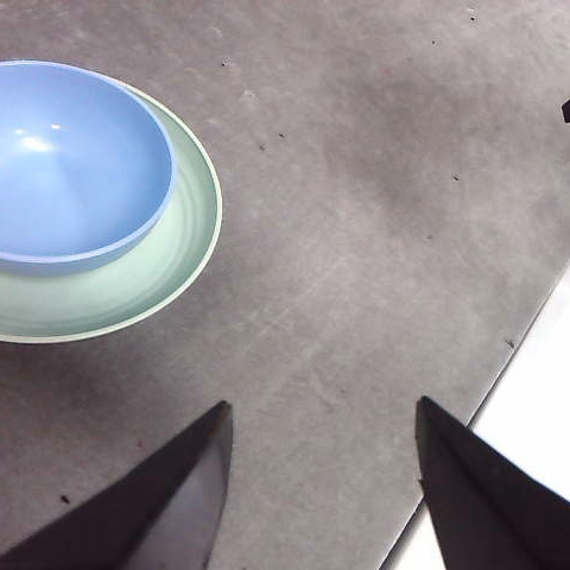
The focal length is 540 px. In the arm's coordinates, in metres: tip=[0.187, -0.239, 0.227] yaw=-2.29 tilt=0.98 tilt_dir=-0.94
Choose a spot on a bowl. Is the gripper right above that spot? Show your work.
Bowl: pixel (44, 160)
Where the gripper would land: (213, 547)
Offset right in the picture ≈ -0.125 m
Offset up in the picture ≈ 0.193 m
Picture right, in the arm's axes = (cos(yaw), sin(yaw)) = (cos(-2.29), sin(-2.29)) = (-0.659, -0.752)
Picture up, in the arm's axes = (-sin(yaw), cos(yaw)) = (0.752, -0.659)
Move = offset right × picture right + offset up × picture up = -0.125 × (-0.659, -0.752) + 0.193 × (0.752, -0.659) = (0.228, -0.033) m
Target = tip + move = (0.187, -0.239) + (0.228, -0.033) = (0.415, -0.272) m
Distance to move = √(0.228² + (-0.033)²) = 0.230 m
Lined up (within 0.02 m)? 0.230 ≥ 0.02, so no
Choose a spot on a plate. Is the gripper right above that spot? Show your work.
Plate: pixel (163, 267)
Where the gripper would land: (213, 547)
Offset right in the picture ≈ -0.049 m
Offset up in the picture ≈ 0.135 m
Picture right, in the arm's axes = (cos(yaw), sin(yaw)) = (cos(-2.29), sin(-2.29)) = (-0.659, -0.752)
Picture up, in the arm's axes = (-sin(yaw), cos(yaw)) = (0.752, -0.659)
Move = offset right × picture right + offset up × picture up = -0.049 × (-0.659, -0.752) + 0.135 × (0.752, -0.659) = (0.134, -0.052) m
Target = tip + move = (0.187, -0.239) + (0.134, -0.052) = (0.321, -0.291) m
Distance to move = √(0.134² + (-0.052)²) = 0.144 m
Lined up (within 0.02 m)? 0.144 ≥ 0.02, so no
